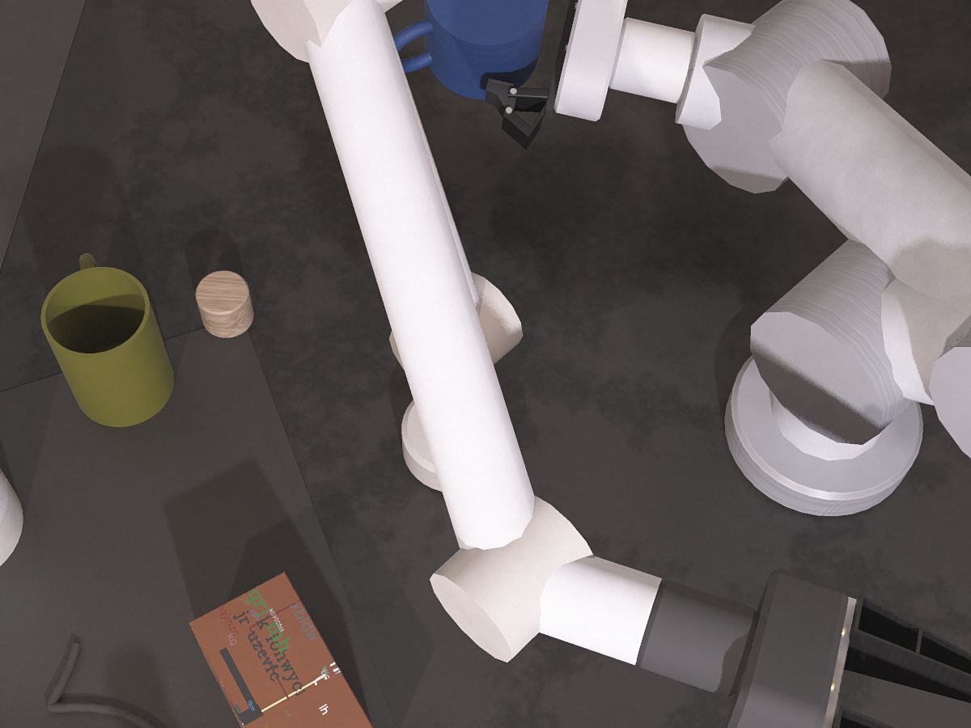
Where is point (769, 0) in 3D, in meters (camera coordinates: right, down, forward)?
(0.254, -0.326, 1.247)

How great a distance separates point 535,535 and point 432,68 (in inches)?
18.99

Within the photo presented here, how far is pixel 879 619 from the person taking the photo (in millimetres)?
691

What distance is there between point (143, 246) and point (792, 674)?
65.8 centimetres

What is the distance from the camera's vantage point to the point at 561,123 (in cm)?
117.0

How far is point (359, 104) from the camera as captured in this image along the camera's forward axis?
2.243ft

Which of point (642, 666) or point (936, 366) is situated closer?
point (642, 666)

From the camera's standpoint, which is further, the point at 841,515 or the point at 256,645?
the point at 841,515

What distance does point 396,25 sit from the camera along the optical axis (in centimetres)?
122.0

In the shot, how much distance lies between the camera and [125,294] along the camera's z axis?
3.232 ft

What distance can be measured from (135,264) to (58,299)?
0.13 meters

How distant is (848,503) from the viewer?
0.97 metres

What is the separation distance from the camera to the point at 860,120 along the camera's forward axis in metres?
0.91

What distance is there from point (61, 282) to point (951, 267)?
22.84 inches

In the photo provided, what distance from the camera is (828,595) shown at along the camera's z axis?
67.5 centimetres

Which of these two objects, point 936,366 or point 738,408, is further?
point 738,408

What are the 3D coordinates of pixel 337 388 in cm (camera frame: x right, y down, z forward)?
(-11.0, 1.8, 103.6)
